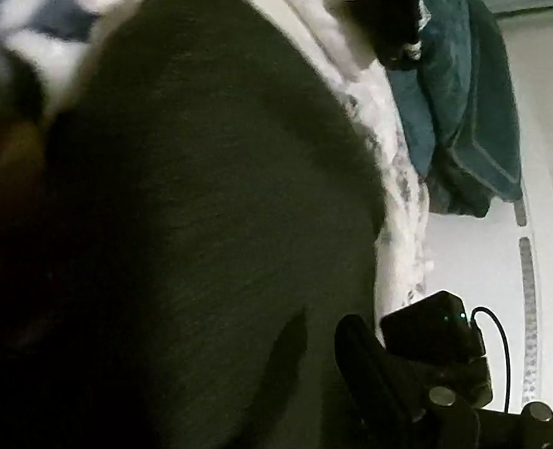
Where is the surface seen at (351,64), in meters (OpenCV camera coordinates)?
(0.085, -0.169, 0.379)

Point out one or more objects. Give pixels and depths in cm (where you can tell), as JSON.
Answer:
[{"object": "teal towel", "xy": [451, 63], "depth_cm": 71.3}, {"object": "dark cloth garment", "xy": [198, 193]}]

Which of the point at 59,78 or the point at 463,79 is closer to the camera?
the point at 59,78

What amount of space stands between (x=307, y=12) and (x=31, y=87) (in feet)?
0.968

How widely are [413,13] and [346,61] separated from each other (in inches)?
3.72

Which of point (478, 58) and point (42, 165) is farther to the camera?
point (478, 58)

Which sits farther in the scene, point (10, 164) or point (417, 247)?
point (417, 247)

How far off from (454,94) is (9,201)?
34.35 inches

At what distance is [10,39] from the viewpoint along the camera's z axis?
8.0 centimetres

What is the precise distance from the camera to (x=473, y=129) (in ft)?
2.686

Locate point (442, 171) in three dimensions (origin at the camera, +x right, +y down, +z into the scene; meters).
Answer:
(0.438, -0.132, 0.925)

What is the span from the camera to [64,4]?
97 millimetres

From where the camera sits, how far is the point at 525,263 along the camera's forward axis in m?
0.946

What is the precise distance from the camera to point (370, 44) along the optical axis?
0.358 meters

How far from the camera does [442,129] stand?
31.92 inches

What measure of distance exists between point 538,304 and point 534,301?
0.047 ft

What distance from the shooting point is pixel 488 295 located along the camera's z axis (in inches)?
37.61

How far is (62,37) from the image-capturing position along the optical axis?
0.097 m
